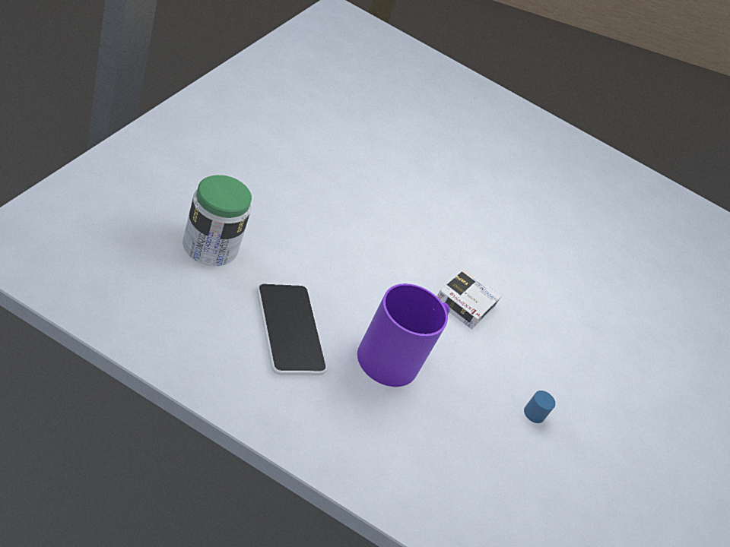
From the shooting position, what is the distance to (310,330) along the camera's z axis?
117.0cm

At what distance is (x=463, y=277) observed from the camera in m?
1.32

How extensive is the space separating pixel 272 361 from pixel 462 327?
31.9 cm

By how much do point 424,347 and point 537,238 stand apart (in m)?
0.48

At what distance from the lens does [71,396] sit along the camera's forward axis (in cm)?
204.3

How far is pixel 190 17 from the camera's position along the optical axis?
337.7cm

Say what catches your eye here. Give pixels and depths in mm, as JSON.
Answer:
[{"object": "jar", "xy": [217, 220], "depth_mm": 1140}, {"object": "phone", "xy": [290, 330], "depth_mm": 1159}]

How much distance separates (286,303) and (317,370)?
0.12 m

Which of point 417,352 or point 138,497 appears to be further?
point 138,497

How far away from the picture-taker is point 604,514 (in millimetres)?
1121

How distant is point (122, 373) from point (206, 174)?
1.332ft

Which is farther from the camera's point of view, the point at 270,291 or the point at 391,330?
the point at 270,291

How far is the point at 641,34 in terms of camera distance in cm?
455.2

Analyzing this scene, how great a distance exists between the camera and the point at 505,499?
1.09 meters

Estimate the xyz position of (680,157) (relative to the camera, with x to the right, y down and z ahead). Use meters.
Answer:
(1.436, -0.527, 3.874)

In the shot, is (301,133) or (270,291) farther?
(301,133)

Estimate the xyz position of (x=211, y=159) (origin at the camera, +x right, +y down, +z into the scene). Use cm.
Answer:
(-24.6, -18.2, 136.7)

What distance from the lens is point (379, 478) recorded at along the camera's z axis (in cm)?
104.8
